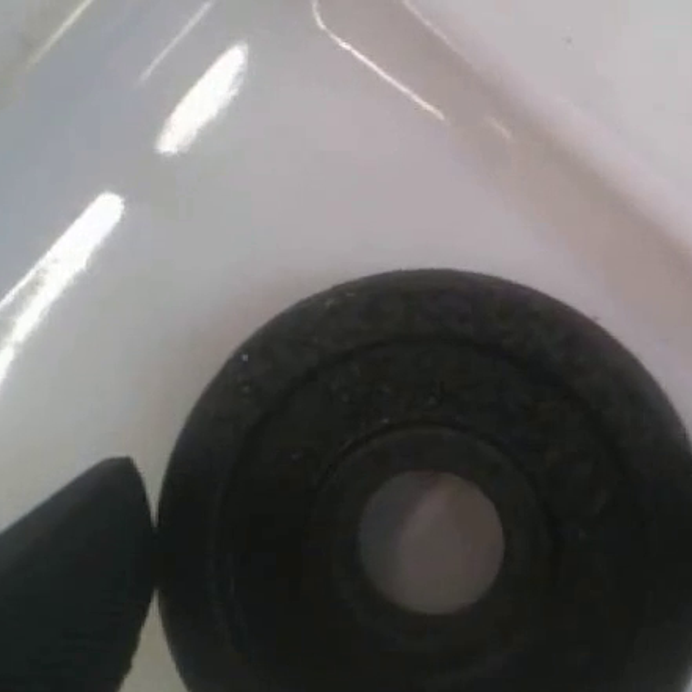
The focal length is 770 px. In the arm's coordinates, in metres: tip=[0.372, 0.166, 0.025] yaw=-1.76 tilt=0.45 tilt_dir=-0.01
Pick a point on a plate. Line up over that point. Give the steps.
Plate: at (584, 504)
Spot straight below the gripper: (425, 535)
Offset right in the picture ≈ 0.025 m
Offset up in the picture ≈ 0.009 m
Picture right, in the arm's axes = (cos(yaw), sin(yaw)) = (cos(-1.76), sin(-1.76)) = (-0.188, -0.982)
Picture up, in the arm's axes = (-sin(yaw), cos(yaw)) = (0.982, -0.188)
Move = offset right * picture right + offset up * picture up = 0.025 * (-0.188, -0.982) + 0.009 * (0.982, -0.188) = (0.004, -0.026) m
New position = tip + move = (0.372, 0.166) + (0.004, -0.026) = (0.376, 0.140) m
Length of the move = sqrt(0.004^2 + (-0.026)^2) = 0.026 m
Lined up before the move (within 0.02 m)? 0.026 >= 0.02, so no
